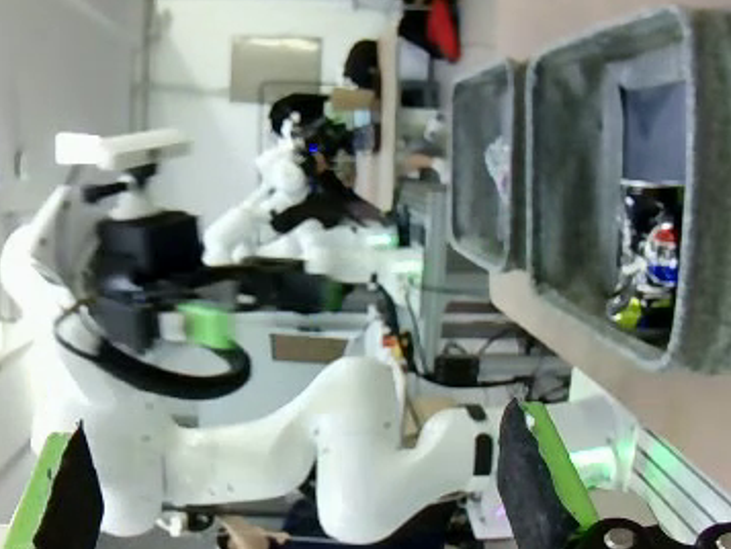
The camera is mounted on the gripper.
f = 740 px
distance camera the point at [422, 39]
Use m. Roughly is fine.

4.9 meters

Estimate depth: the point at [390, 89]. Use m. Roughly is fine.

2.3 meters

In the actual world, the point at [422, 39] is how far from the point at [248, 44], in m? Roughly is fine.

1.4 meters

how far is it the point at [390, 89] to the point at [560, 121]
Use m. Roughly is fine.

1.7 meters

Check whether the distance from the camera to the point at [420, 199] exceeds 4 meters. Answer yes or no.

no

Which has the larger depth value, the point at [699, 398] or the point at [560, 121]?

the point at [560, 121]

